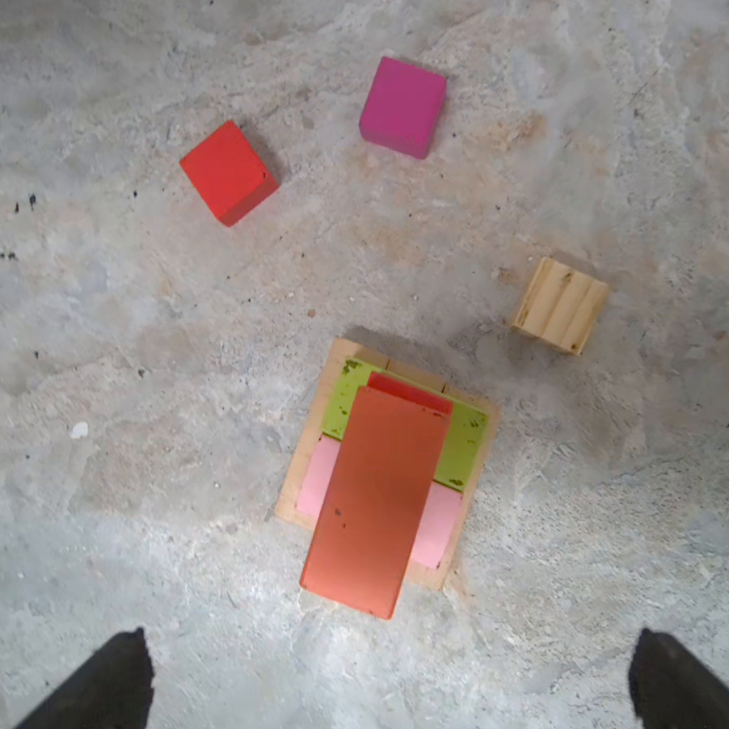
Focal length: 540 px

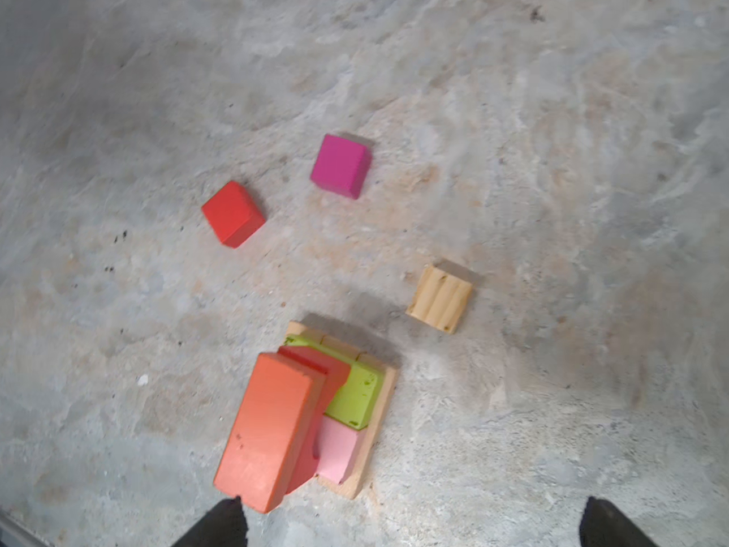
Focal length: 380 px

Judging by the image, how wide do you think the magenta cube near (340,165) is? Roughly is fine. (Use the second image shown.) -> 3 centimeters
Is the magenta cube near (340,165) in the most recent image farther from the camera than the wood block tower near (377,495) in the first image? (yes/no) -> yes
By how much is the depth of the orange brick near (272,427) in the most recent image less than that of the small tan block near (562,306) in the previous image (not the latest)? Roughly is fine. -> 6 centimeters
